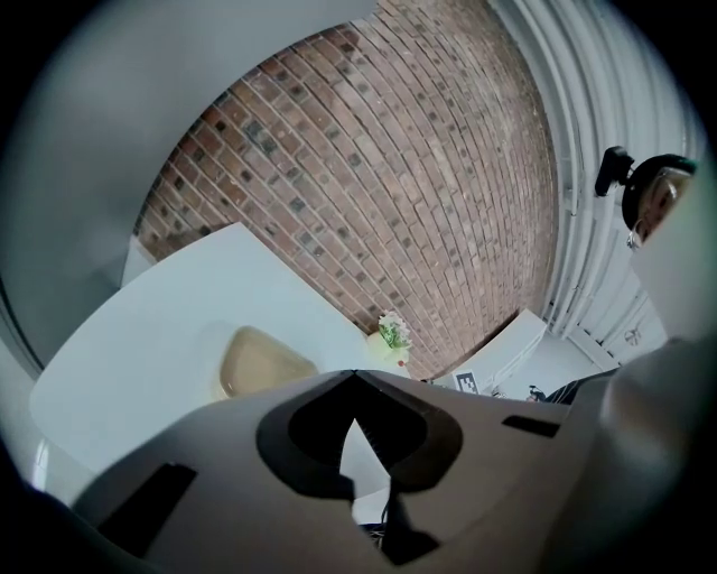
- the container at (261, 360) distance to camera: 0.207 metres.
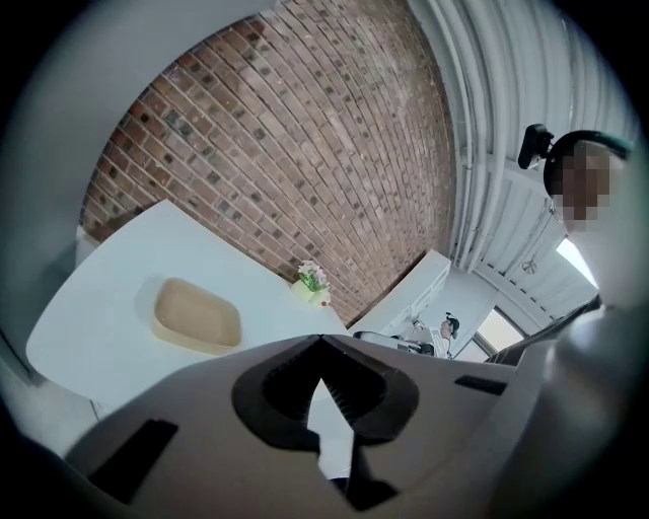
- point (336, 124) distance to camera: 0.518 metres.
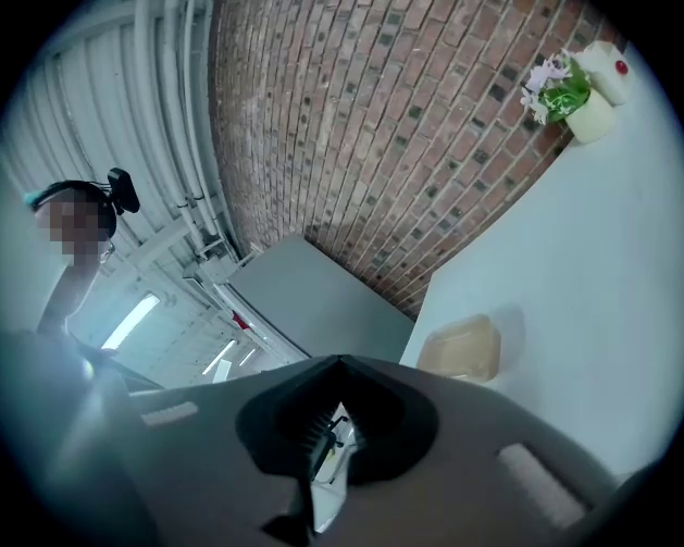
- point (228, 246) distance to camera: 1.788 metres.
